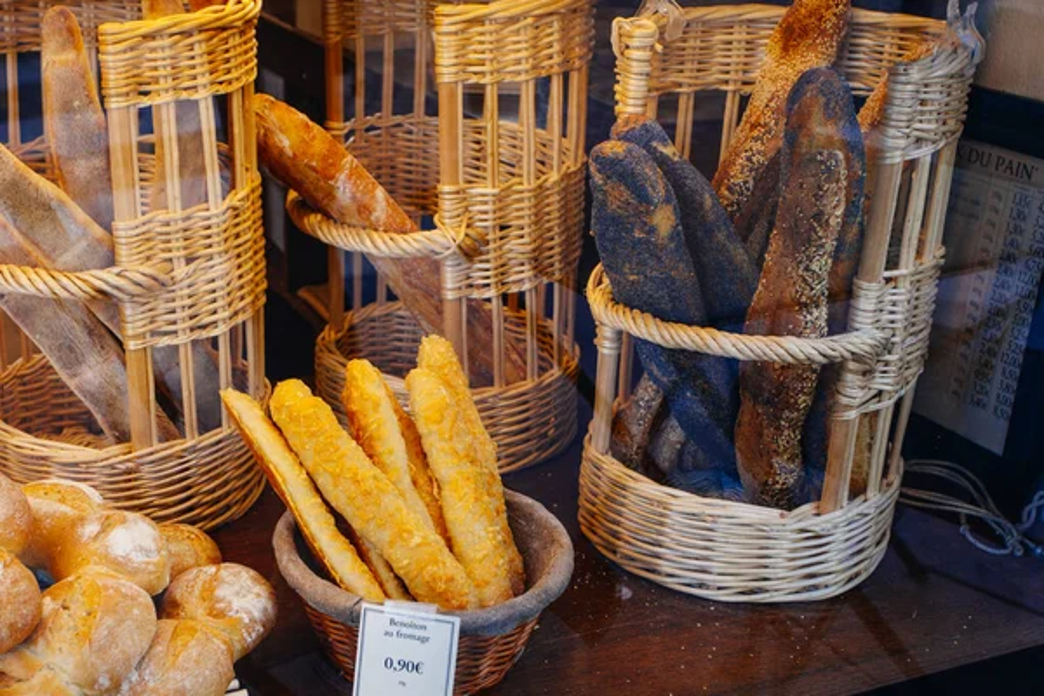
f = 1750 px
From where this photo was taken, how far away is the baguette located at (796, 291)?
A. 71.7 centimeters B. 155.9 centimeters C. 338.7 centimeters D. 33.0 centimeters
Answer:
B. 155.9 centimeters
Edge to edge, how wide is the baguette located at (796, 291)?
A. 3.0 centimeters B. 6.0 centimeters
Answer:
B. 6.0 centimeters
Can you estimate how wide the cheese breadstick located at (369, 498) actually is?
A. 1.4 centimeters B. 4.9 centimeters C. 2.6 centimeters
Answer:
B. 4.9 centimeters
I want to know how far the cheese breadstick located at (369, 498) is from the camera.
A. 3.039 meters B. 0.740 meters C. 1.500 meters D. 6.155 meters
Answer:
C. 1.500 meters
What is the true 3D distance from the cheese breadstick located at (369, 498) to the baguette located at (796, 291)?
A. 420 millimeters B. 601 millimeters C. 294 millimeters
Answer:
A. 420 millimeters
